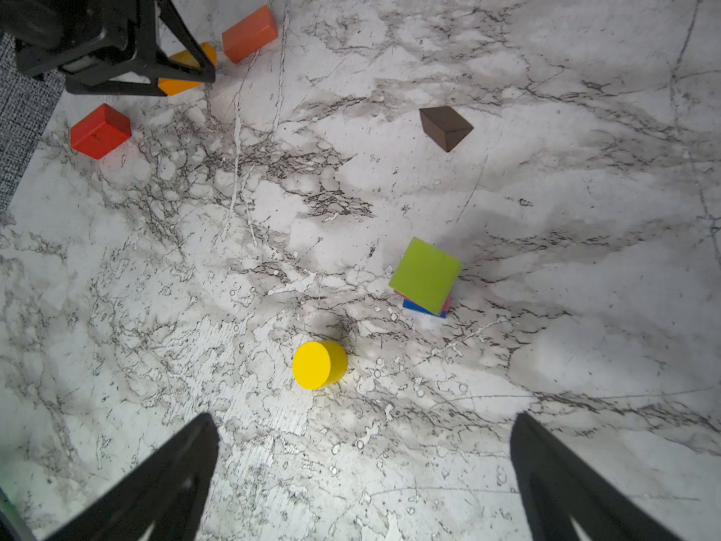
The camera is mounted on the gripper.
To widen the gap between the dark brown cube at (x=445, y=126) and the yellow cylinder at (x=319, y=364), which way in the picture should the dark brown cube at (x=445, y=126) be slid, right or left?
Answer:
right
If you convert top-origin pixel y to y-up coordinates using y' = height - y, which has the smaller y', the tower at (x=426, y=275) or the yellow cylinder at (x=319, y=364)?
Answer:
the yellow cylinder
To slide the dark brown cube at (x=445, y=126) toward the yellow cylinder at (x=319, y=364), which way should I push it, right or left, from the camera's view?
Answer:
left
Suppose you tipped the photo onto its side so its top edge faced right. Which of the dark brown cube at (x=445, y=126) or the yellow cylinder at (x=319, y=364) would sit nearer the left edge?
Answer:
the yellow cylinder
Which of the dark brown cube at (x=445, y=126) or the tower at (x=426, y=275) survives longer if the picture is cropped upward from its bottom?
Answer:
the dark brown cube
